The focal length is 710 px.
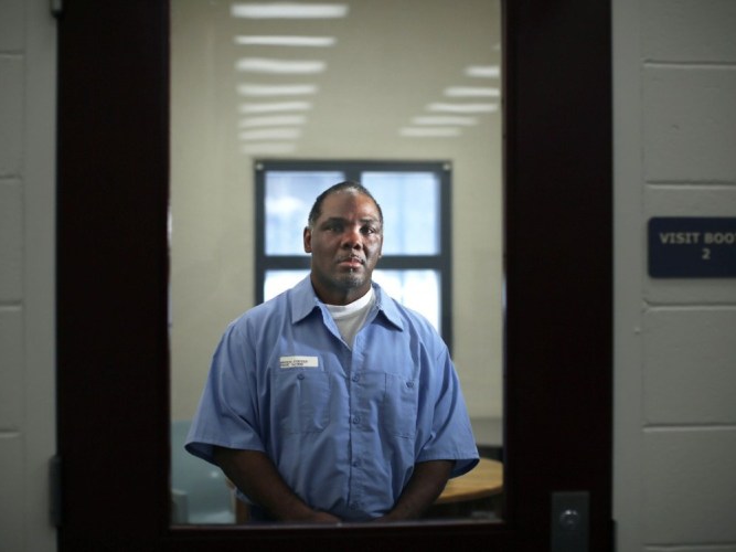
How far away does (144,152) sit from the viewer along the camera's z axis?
1.15 meters

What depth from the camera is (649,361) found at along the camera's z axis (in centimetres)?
123

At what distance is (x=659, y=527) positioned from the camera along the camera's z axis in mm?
1231

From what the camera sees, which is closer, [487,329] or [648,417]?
[648,417]

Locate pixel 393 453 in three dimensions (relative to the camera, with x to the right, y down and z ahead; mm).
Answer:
(69, 487, 1958)

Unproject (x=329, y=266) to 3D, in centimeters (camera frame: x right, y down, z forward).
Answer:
(-12, -3, 226)

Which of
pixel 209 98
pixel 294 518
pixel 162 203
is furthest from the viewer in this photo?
pixel 209 98

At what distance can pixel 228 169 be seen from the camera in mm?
3666

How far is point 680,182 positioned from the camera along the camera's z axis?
1237 millimetres

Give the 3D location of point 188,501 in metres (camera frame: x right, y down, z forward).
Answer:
(-0.70, 0.88, 2.76)

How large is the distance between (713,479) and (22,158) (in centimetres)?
128

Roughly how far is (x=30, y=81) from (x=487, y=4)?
283 centimetres

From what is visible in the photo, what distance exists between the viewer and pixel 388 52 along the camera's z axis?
381cm

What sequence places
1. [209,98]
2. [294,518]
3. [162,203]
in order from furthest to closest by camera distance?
[209,98], [294,518], [162,203]

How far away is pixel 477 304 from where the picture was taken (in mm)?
3879

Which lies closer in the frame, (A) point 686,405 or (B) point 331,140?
(A) point 686,405

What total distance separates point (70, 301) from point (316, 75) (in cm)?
291

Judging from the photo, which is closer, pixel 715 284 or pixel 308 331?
pixel 715 284

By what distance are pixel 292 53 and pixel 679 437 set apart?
9.93 ft

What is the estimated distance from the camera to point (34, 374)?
1137mm

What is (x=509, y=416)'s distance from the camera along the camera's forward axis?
3.96ft

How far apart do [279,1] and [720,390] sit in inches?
120

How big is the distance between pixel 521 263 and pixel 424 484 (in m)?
0.93
